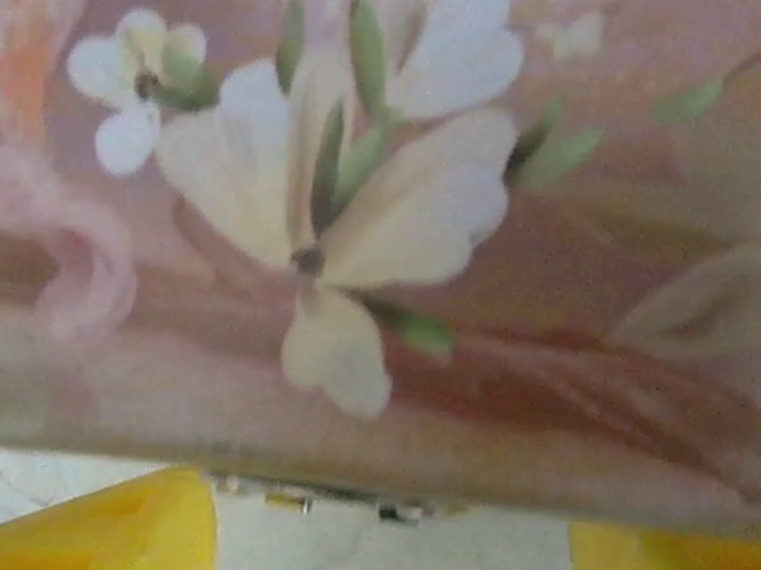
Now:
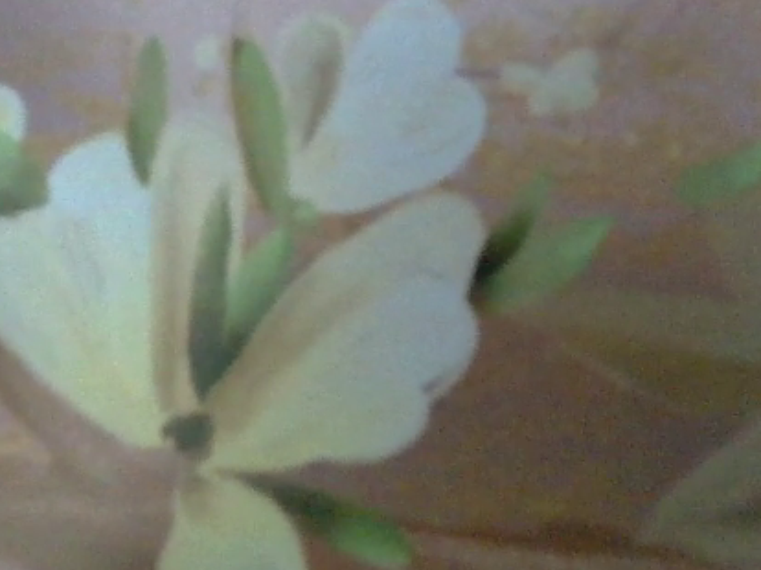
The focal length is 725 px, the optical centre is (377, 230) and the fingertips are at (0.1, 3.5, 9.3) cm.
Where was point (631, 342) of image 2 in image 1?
[612, 212]
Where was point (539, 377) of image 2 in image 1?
[548, 233]
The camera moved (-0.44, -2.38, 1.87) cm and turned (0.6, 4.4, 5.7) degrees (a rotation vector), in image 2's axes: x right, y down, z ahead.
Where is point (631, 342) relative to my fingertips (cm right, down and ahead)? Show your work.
In image 1: (612, 212)
Lens distortion: small
Without the rotation = (612, 212) rotated by (-0.6, -4.4, -5.7) degrees = (549, 200)
Disparity in y = 200 - 342 = -142 px
Pixels from centre = 200 - 230 = -30 px
Depth = (focal length * move down - pixels from centre * move ahead) / disparity = (725 * (-2.38) - (-30) * 1.87) / (-142) = (-1725.5 - (-56.1)) / (-142) = -1669.4 / (-142) = 11.8 cm
Right of the camera = (x - centre x) * depth / focal length = (631 - 377) * 11.8 / 725 = 4.1 cm
Down from the camera = (y - centre y) * depth / focal length = (342 - 230) * 11.8 / 725 = 1.8 cm
Offset = (right, down, depth) - fingertips = (4.1, 1.8, 11.8) - (0.1, 3.5, 9.3) = (4.0, -1.7, 2.5) cm
Would the fingertips close on that exact spot? no
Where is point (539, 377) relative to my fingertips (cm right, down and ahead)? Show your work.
In image 1: (548, 233)
Lens distortion: small
Without the rotation = (548, 233) rotated by (-0.6, -4.4, -5.7) degrees = (490, 226)
Disparity in y = 226 - 377 = -151 px
Pixels from centre = 226 - 230 = -4 px
Depth = (focal length * move down - pixels from centre * move ahead) / disparity = (725 * (-2.38) - (-4) * 1.87) / (-151) = (-1725.5 - (-7.48)) / (-151) = -1718.02 / (-151) = 11.4 cm
Right of the camera = (x - centre x) * depth / focal length = (539 - 377) * 11.4 / 725 = 2.5 cm
Down from the camera = (y - centre y) * depth / focal length = (377 - 230) * 11.4 / 725 = 2.3 cm
Offset = (right, down, depth) - fingertips = (2.5, 2.3, 11.4) - (0.1, 3.5, 9.3) = (2.4, -1.2, 2.1) cm
Would the fingertips close on that exact spot? no
